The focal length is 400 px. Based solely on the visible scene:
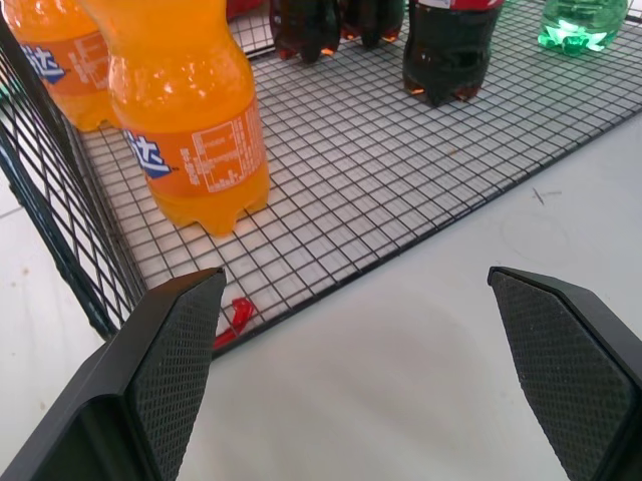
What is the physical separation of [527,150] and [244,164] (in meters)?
0.176

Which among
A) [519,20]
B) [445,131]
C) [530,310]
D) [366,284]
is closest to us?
[530,310]

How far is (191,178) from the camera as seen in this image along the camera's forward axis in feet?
0.587

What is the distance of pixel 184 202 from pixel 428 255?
0.121 metres

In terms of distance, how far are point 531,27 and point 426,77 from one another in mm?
199

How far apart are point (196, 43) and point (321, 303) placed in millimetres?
118

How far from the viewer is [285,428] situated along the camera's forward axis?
14.4cm

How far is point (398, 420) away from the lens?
143mm

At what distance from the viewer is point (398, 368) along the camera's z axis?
6.17 inches

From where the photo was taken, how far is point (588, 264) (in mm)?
186

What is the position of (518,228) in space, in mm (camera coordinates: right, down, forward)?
(101, -7, 203)

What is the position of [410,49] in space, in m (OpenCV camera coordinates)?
(0.062, -0.134, 0.271)

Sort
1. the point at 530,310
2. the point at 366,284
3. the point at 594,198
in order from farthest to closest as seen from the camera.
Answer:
the point at 594,198 → the point at 366,284 → the point at 530,310

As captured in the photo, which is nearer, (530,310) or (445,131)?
(530,310)

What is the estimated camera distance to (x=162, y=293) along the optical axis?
0.269 feet

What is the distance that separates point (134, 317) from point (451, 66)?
0.260 metres

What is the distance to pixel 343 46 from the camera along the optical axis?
14.40 inches

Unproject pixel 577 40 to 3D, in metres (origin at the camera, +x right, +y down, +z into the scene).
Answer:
(0.210, -0.166, 0.320)

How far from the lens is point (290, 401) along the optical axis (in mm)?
151

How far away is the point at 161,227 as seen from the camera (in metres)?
0.221

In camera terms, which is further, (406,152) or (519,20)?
(519,20)

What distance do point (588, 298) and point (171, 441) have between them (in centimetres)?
8.3

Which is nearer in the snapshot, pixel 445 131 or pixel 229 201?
pixel 229 201
